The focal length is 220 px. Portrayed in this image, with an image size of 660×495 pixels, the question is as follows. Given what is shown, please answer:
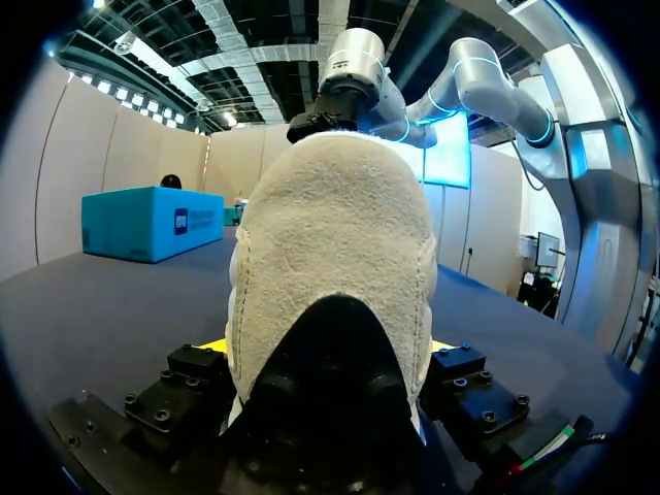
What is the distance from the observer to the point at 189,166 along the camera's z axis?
6.981 feet

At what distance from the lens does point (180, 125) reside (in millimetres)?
3961

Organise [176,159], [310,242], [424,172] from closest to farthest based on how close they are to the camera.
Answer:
[310,242] < [424,172] < [176,159]

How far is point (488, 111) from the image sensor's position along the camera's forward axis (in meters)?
0.29

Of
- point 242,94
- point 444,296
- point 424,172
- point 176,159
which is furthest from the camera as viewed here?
point 242,94

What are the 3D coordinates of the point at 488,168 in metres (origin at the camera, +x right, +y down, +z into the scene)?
(1.867, -0.979, 1.894)

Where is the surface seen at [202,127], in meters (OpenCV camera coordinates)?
(-3.330, -3.332, 4.390)

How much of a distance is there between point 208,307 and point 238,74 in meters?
4.80

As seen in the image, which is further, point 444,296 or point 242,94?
point 242,94

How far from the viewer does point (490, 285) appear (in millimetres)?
2123

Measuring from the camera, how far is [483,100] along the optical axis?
26.6 cm

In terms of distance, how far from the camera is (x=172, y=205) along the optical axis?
351 mm

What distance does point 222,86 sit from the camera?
136.10 inches

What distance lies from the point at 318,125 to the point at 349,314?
253 millimetres

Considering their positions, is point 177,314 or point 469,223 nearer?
point 177,314

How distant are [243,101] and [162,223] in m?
5.56

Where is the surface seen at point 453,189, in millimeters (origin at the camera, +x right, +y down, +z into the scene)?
(1357, -688, 2016)

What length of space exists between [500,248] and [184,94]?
702.7 cm

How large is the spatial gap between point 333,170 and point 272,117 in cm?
575.3

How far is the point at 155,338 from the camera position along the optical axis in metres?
0.12

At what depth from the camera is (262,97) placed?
12.676 feet

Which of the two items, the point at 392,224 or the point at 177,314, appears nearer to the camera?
the point at 392,224

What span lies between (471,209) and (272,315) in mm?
2597
